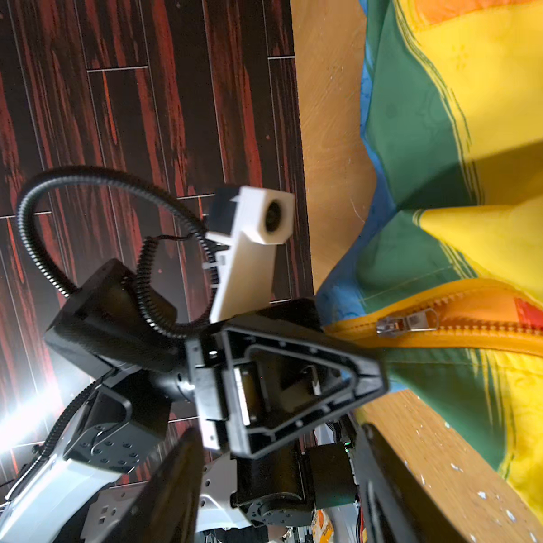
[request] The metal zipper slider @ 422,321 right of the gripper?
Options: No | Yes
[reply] Yes
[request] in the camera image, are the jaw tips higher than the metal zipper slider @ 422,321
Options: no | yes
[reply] no
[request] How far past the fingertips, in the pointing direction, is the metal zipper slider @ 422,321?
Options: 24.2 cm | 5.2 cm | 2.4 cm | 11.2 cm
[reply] 5.2 cm
